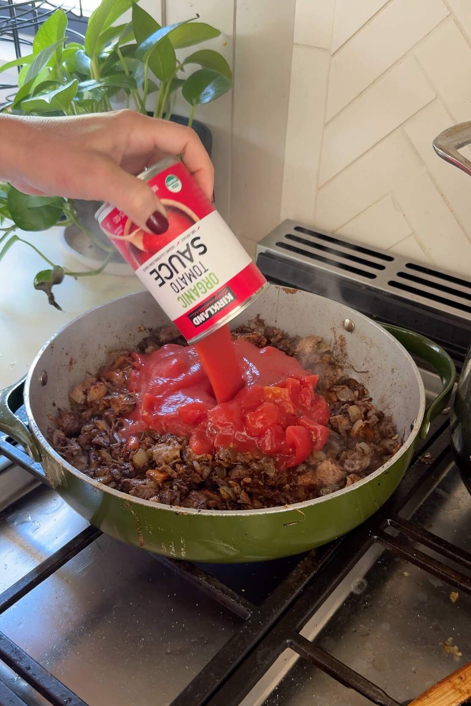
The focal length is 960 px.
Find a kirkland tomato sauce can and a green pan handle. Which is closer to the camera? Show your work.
Kirkland tomato sauce can: pixel (187, 254), depth ≈ 58.7 cm
Green pan handle: pixel (437, 365), depth ≈ 70.0 cm
Comparison: 58.7 < 70.0
Closer: kirkland tomato sauce can
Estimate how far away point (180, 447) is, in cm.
67.0
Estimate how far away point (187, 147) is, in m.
0.65
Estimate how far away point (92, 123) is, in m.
0.63
